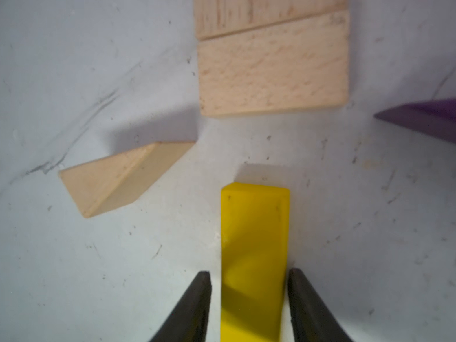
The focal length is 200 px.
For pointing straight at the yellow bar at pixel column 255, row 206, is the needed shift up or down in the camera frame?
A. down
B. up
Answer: B
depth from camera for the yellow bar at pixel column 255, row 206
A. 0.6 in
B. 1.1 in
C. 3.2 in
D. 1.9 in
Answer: C
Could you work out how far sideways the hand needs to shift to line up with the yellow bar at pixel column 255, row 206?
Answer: 0.1 in right
